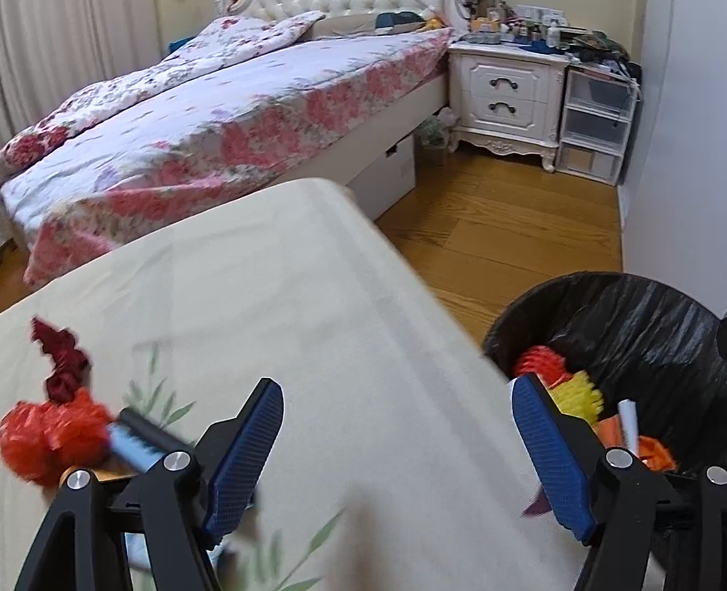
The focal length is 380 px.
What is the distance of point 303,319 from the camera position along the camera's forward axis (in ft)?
0.688

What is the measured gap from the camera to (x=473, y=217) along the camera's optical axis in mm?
1338

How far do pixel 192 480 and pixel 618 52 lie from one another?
1.901m

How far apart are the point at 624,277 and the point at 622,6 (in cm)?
187.9

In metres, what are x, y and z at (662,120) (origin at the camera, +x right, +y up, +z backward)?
(0.890, 0.532, -0.781)

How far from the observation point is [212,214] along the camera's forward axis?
0.312m

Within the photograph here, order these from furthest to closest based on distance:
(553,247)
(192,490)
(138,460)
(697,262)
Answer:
(553,247) > (697,262) > (138,460) > (192,490)

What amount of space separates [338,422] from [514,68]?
5.454 ft

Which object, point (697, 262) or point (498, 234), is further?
point (498, 234)

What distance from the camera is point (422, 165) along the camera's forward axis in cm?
163.1

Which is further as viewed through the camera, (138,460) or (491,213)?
(491,213)

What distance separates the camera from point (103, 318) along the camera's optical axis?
0.234 metres

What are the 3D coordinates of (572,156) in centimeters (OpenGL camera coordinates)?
(96.0, 64.9, -147.1)

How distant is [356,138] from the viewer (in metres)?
1.065

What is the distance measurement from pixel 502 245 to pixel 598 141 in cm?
80.2

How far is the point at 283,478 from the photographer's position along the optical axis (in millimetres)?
146

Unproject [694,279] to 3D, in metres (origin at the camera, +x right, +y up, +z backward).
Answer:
(0.571, 0.024, -0.467)

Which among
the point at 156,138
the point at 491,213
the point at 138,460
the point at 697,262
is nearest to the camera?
the point at 138,460

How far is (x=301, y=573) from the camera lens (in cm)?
11.5

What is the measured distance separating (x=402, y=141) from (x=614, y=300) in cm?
118.6

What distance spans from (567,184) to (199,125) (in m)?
1.495

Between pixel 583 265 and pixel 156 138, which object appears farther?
pixel 583 265

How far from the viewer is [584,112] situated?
1306 millimetres
